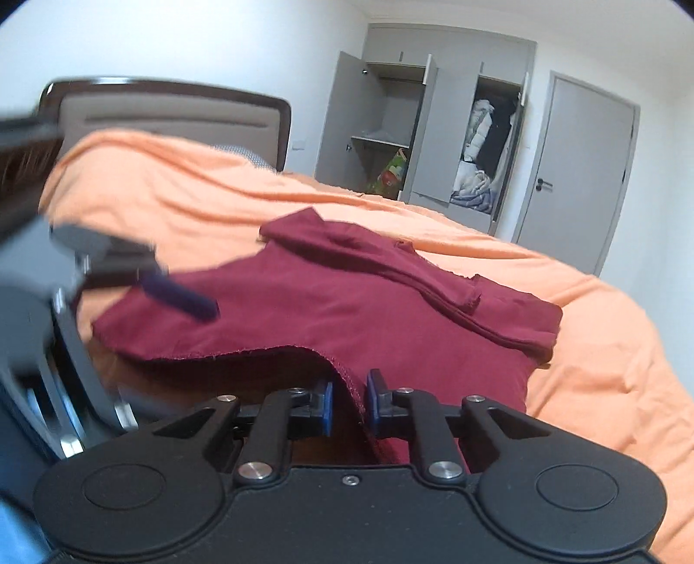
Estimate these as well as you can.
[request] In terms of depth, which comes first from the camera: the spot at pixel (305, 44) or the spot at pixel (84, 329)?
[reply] Going with the spot at pixel (84, 329).
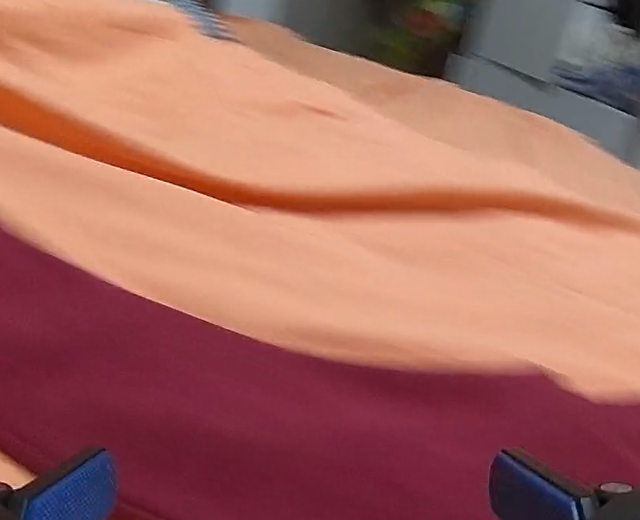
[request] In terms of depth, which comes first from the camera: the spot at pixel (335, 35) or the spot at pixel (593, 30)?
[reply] Going with the spot at pixel (593, 30).
